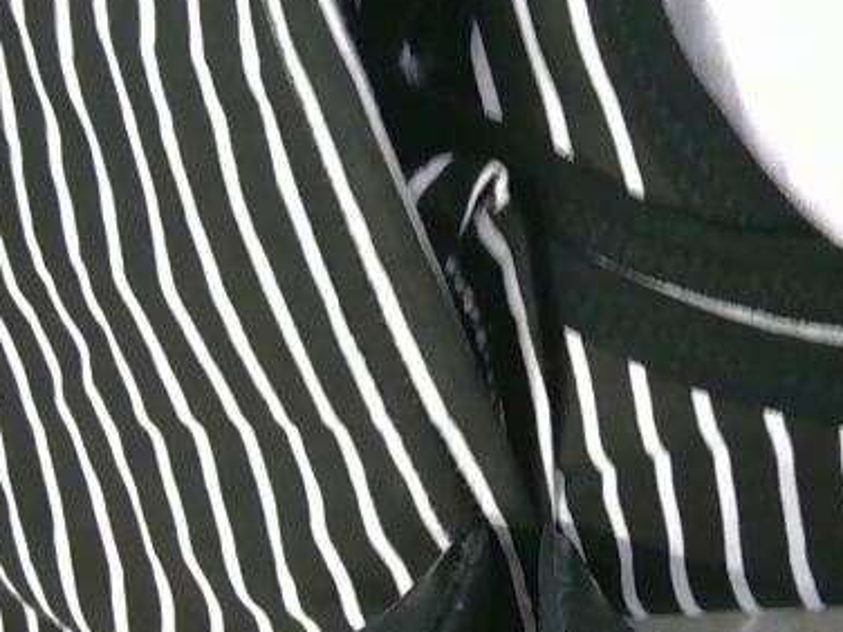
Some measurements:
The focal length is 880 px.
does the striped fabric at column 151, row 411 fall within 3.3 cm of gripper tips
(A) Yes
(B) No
(B)
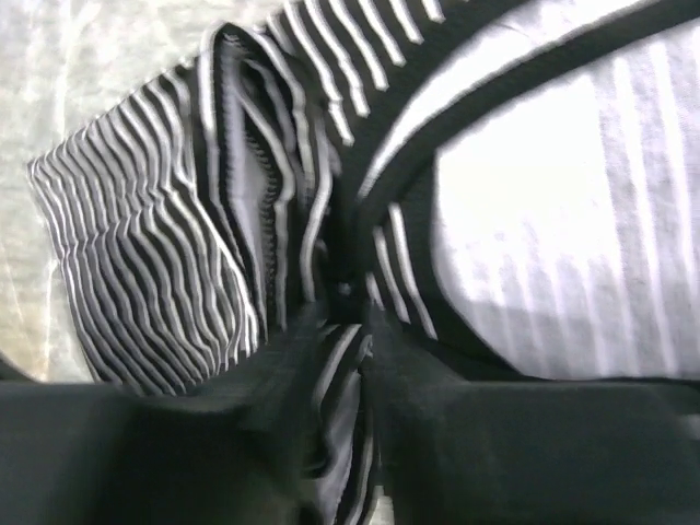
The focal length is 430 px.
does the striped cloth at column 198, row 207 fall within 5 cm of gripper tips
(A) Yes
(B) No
(B)
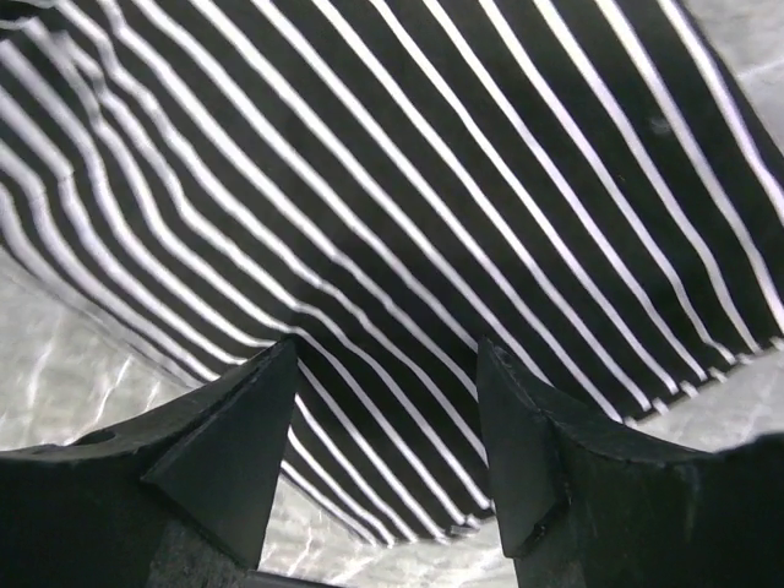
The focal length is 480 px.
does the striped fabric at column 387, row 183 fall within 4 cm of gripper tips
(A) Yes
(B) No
(B)
